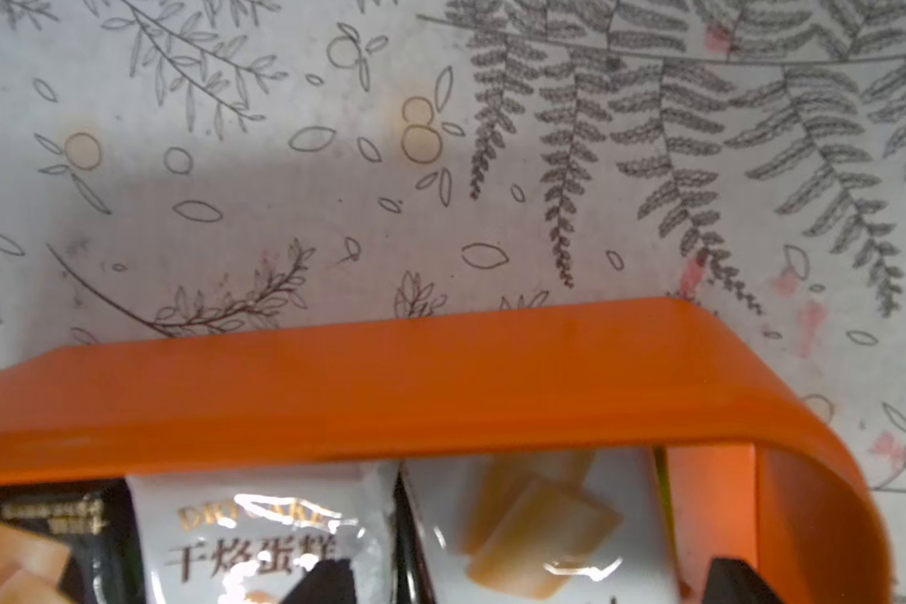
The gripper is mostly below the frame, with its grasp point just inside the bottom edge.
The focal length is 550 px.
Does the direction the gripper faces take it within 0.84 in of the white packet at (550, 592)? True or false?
True

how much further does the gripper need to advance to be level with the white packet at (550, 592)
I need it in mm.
Roughly 6 mm ahead of the tips.

